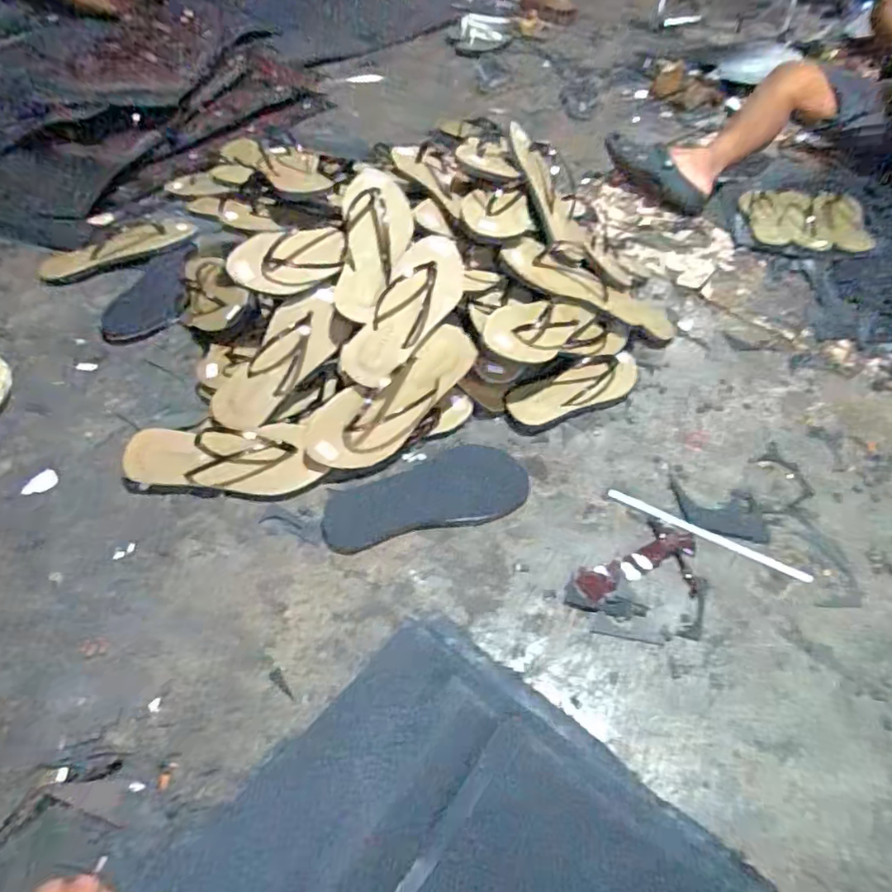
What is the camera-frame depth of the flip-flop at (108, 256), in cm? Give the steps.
Edge pixels: (39, 278), (194, 224)
Actual size parallel to the image plane ≈ 28.8 cm
Size in the image = √((194 − 39)² + (278 − 224)²) = 164 px
Focal length ≈ 570 px
Distance = focal length × actual size ÷ size in the image = 570 × 28.8 ÷ 164 = 100.1 cm
